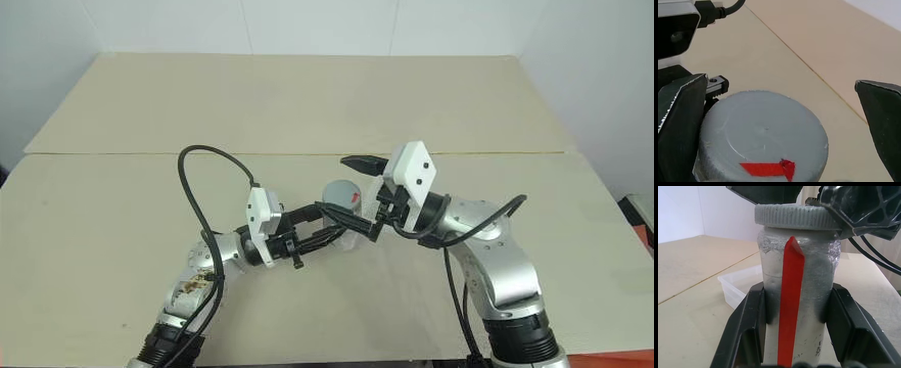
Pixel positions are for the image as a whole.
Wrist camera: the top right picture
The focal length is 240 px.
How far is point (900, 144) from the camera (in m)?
0.073
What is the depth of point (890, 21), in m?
0.669
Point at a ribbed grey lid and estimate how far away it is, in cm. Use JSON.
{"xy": [765, 141], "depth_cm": 7.8}
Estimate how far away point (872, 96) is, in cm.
8.8
